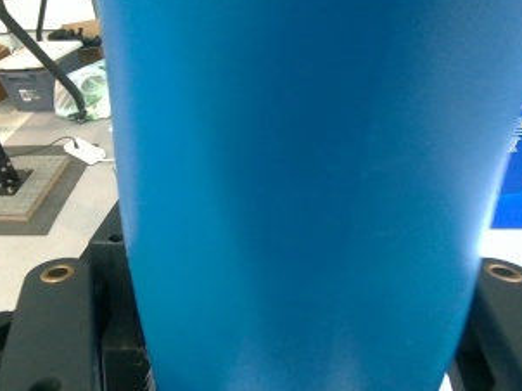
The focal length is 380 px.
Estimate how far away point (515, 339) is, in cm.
5.7
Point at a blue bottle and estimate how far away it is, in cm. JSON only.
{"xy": [318, 92], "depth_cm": 4.0}
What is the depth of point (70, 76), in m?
2.111
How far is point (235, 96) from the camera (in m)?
0.042
